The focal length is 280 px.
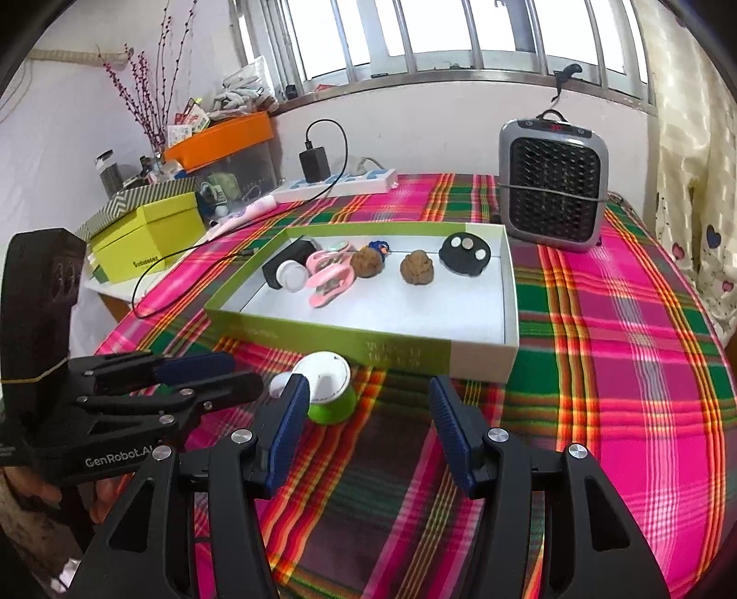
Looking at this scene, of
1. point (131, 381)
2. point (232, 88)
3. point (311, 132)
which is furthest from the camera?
point (311, 132)

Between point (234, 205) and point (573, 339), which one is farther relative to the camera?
point (234, 205)

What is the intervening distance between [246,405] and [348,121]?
61.6 centimetres

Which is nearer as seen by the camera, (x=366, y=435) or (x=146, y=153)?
(x=366, y=435)

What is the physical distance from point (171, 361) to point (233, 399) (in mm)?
56

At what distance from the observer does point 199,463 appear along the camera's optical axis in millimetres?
65

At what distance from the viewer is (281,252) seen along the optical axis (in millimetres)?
278

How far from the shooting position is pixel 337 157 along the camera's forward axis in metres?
0.611

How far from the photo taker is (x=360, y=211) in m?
0.397

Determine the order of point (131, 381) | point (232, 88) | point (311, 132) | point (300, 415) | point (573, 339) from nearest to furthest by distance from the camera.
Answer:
point (300, 415)
point (131, 381)
point (573, 339)
point (232, 88)
point (311, 132)

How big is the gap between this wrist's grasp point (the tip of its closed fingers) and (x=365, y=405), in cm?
4.2

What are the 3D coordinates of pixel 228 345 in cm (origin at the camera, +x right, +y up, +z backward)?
(-12.3, -3.2, -22.9)

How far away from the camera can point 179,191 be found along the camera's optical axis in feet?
1.469

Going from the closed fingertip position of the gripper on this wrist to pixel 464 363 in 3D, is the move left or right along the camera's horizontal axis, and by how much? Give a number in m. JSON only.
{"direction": "right", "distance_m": 0.054}

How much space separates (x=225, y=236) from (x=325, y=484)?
455mm

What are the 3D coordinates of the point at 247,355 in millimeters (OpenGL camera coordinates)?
(-98, -38, -215)

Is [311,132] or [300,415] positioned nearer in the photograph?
[300,415]

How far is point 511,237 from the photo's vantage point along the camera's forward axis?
0.273 m

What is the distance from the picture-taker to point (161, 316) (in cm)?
29.8

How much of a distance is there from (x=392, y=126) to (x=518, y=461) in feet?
2.081

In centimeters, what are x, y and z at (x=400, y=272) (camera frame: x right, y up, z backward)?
(3.1, 3.4, -25.9)

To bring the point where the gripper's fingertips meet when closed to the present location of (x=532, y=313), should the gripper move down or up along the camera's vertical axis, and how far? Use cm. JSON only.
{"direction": "up", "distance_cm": 3.3}

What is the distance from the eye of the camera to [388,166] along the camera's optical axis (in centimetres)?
58.5

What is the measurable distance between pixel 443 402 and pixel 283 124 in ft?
2.438

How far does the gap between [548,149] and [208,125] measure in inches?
24.13

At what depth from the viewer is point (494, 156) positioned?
1.583ft

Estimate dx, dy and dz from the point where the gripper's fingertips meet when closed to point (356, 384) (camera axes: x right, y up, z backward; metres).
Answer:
(-0.008, -0.012, -0.049)
